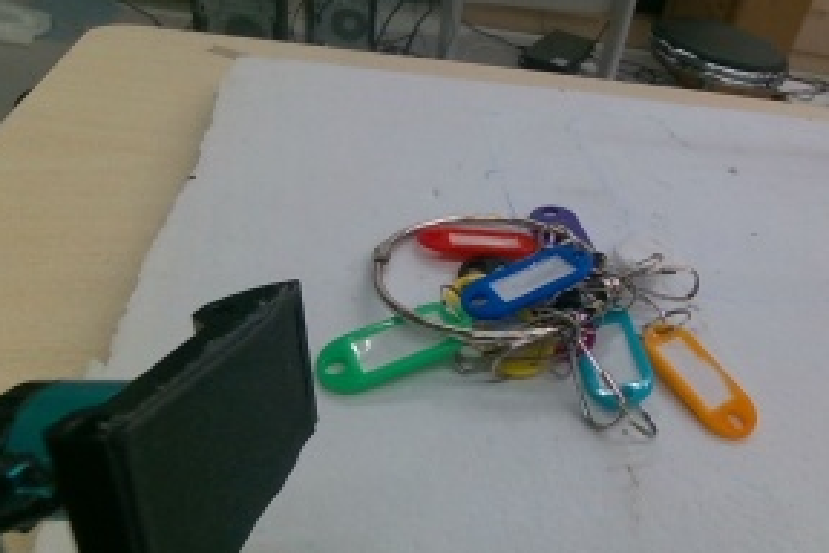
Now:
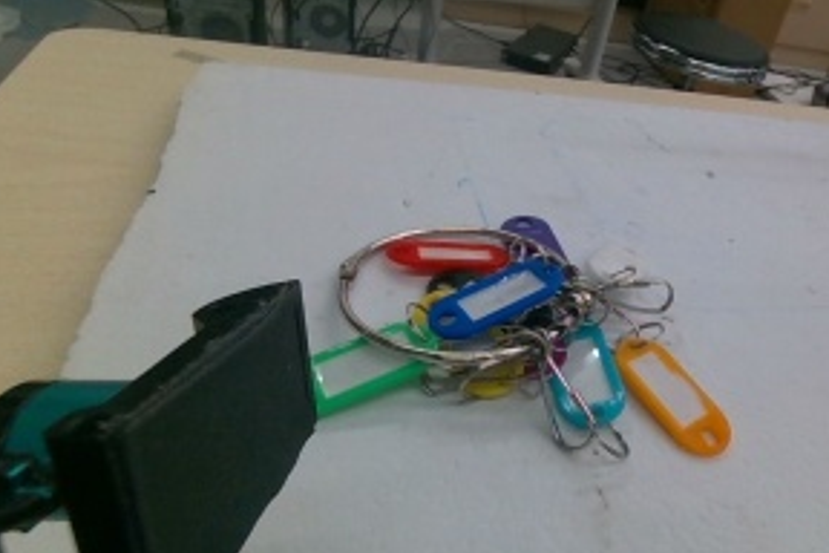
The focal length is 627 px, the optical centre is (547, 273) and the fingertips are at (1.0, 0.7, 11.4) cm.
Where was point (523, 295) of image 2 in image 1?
[553, 278]
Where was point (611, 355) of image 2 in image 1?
[639, 340]
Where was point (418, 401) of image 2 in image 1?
[451, 379]
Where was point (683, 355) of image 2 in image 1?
[709, 342]
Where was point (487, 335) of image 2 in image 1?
[519, 316]
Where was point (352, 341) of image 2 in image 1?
[387, 320]
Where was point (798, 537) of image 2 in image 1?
[825, 517]
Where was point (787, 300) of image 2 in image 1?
[811, 293]
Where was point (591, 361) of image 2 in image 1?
[619, 344]
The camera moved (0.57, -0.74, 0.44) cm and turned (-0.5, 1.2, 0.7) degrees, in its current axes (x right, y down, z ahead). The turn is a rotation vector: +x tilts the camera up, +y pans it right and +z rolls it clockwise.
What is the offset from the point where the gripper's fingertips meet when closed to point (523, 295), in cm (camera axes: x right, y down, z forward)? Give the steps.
Match in image 1: (553, 278)
Lens distortion: small
Corrected for the turn = (553, 278) rotated by (0.5, -1.2, -0.7) degrees = (540, 273)
Parallax in y = 273 - 295 = -22 px
Pixels from centre = 273 - 273 = 0 px
Depth = (focal length × move down - pixels from centre × move ahead) / parallax = (627 × (-0.74) - 0 × 0.44) / (-22) = (-463.98 - 0) / (-22) = -463.98 / (-22) = 21.1 cm
Right of the camera = (x - centre x) × depth / focal length = (523 - 547) × 21.1 / 627 = -0.8 cm
Down from the camera = (y - centre y) × depth / focal length = (295 - 273) × 21.1 / 627 = 0.7 cm
Offset = (right, down, depth) - fingertips = (-0.8, 0.7, 21.1) - (1.0, 0.7, 11.4) = (-1.8, 0.0, 9.7) cm
Between the fingers? no
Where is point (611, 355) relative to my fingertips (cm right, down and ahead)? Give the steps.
Match in image 1: (639, 340)
Lens distortion: small
Corrected for the turn = (639, 340) rotated by (0.5, -1.2, -0.7) degrees = (626, 333)
Parallax in y = 333 - 355 = -22 px
Pixels from centre = 333 - 273 = 60 px
Depth = (focal length × move down - pixels from centre × move ahead) / parallax = (627 × (-0.74) - 60 × 0.44) / (-22) = (-463.98 - 26.4) / (-22) = -490.38 / (-22) = 22.3 cm
Right of the camera = (x - centre x) × depth / focal length = (611 - 547) × 22.3 / 627 = 2.3 cm
Down from the camera = (y - centre y) × depth / focal length = (355 - 273) × 22.3 / 627 = 2.9 cm
Offset = (right, down, depth) - fingertips = (2.3, 2.9, 22.3) - (1.0, 0.7, 11.4) = (1.3, 2.2, 10.9) cm
Between the fingers? no
